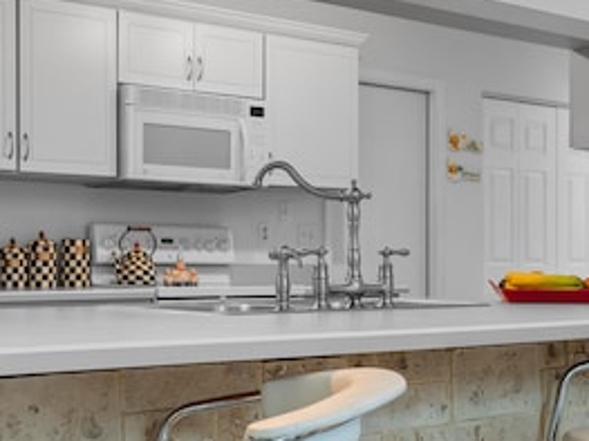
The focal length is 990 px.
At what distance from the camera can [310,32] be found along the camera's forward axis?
4.93 m

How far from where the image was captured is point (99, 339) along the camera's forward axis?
136 centimetres

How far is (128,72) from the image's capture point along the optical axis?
14.3 ft

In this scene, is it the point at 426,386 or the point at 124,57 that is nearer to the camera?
the point at 426,386

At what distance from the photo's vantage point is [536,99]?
20.4ft

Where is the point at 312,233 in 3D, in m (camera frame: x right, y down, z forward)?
(0.09, 0.07, 5.27)

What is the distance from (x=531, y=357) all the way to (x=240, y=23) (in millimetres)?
2798

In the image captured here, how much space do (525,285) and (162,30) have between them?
238cm

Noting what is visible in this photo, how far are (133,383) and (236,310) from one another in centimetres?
75

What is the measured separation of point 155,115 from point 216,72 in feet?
1.39

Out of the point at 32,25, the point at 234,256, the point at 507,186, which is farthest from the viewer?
the point at 507,186

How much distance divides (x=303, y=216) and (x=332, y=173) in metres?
0.38

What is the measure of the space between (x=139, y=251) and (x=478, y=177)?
2.28 metres

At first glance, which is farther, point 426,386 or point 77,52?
point 77,52

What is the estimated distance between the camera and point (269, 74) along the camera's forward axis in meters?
4.79

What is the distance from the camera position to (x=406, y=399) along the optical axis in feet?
6.88

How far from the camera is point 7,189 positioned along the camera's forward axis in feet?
14.4

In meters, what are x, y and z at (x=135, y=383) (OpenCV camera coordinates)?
(-0.28, 0.29, 1.71)

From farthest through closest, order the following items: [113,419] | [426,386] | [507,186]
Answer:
[507,186]
[426,386]
[113,419]

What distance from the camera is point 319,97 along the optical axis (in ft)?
16.2

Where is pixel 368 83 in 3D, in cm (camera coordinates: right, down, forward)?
(40, -75, 543)

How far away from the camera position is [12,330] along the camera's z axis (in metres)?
1.51

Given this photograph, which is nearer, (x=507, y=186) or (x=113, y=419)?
(x=113, y=419)
